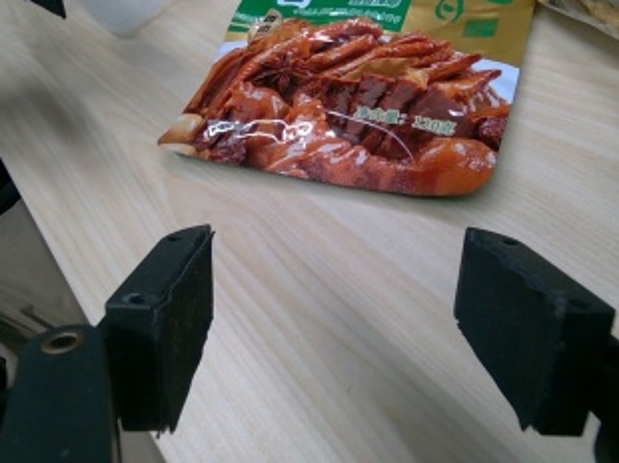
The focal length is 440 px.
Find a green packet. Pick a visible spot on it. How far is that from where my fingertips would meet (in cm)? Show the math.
Where the fingertips would meet: pixel (327, 248), depth ≈ 11.2 cm
Green packet: pixel (354, 96), depth ≈ 19.8 cm
Ahead = object depth - fingertip depth = 19.8 - 11.2 = 8.6 cm
Right of the fingertips ≈ 1.9 cm
Down from the fingertips ≈ -6.5 cm
Distance = sqrt(ahead^2 + right^2 + down^2) = sqrt(8.6^2 + 1.9^2 + (-6.5)^2) = 10.9 cm
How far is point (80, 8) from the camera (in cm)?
36.7
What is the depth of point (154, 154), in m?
0.238
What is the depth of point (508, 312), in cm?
8.1
